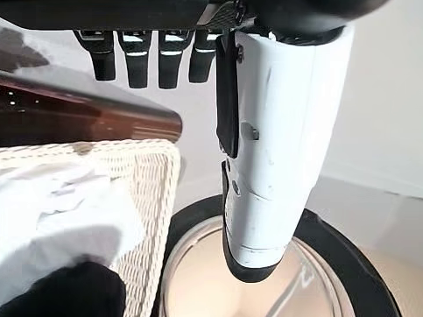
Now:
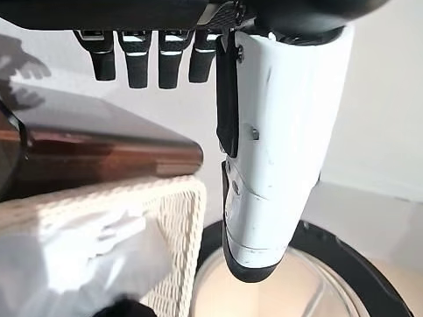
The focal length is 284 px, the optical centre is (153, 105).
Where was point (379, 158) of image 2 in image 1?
[373, 152]
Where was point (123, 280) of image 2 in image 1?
[84, 241]
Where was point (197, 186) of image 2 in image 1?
[170, 150]
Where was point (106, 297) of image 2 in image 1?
[64, 256]
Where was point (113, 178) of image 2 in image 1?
[80, 136]
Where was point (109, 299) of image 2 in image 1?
[69, 260]
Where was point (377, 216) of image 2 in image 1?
[367, 208]
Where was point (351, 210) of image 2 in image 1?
[342, 202]
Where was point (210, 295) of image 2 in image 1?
[186, 271]
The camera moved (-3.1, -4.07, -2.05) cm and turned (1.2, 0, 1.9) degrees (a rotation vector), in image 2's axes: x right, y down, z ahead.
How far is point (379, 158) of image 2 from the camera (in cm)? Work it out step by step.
Same point in image 1: (373, 152)
Lens distortion: small
Without the rotation = (373, 152) rotated by (-1.2, 0, -1.9) degrees = (375, 151)
Disparity in y = 151 - 158 = -7 px, too small to triangulate
Depth: about 130.7 cm
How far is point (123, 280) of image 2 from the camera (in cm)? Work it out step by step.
Same point in image 1: (84, 241)
Lens distortion: small
Without the rotation = (84, 241) rotated by (-1.2, 0, -1.9) degrees = (88, 251)
Disparity in x = 88 - 123 = -35 px
Pixels from centre = 88 - 153 = -65 px
Depth = (focal length * move right - pixels from centre * move ahead) / disparity = (284 * (-3.1) - (-65) * (-2.05)) / (-35) = (-880.4 - 133.25) / (-35) = -1013.65 / (-35) = 29.0 cm
